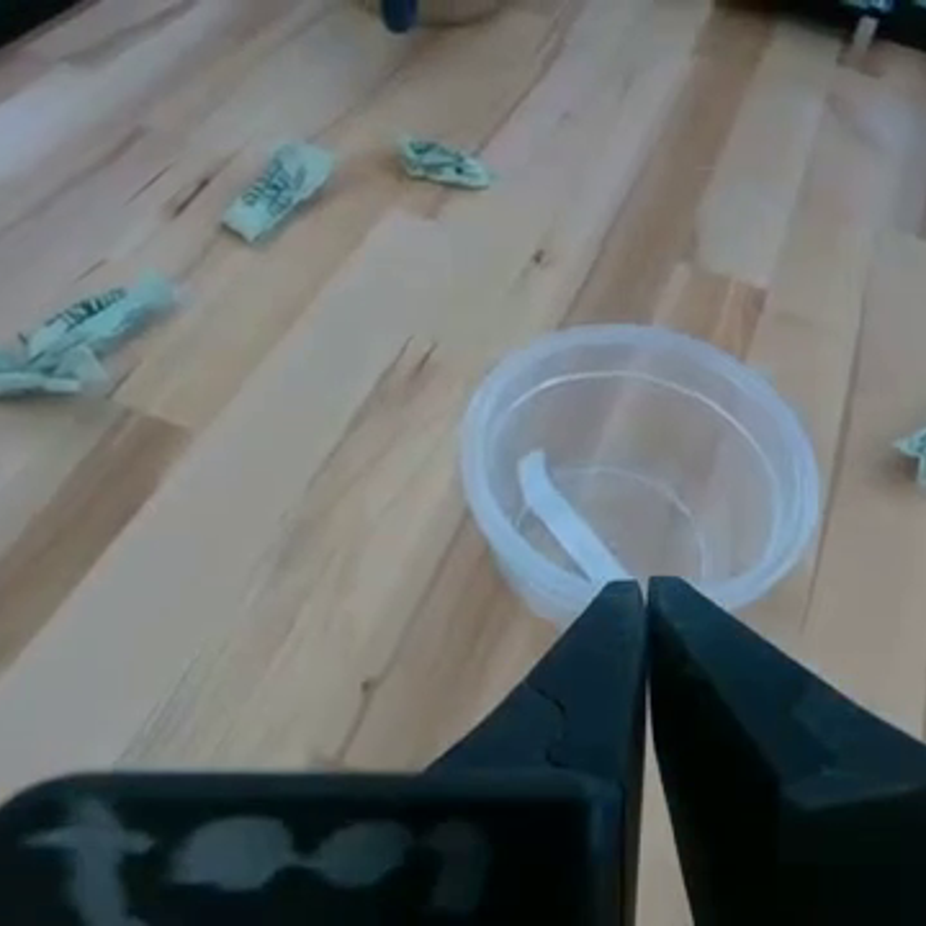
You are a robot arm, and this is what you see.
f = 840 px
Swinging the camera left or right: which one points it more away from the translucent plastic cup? left
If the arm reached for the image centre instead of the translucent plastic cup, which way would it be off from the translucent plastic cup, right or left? left
